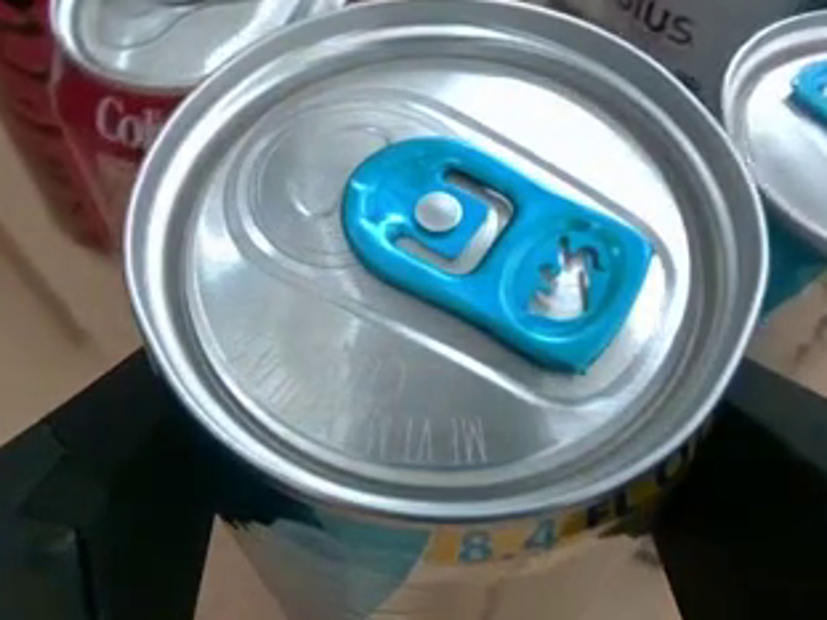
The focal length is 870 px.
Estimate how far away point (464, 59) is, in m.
0.081
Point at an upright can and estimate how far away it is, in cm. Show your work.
Location: (445, 307)
Opposite edges: (180, 112), (656, 500)
Size in the image = √((656 − 180)² + (500 − 112)²) = 614 px
Real size ≈ 4.9 cm
Depth = focal length × real size / size in the image = 870 × 4.9 / 614 = 6.9 cm
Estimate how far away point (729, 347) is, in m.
0.063
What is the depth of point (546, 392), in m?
0.063
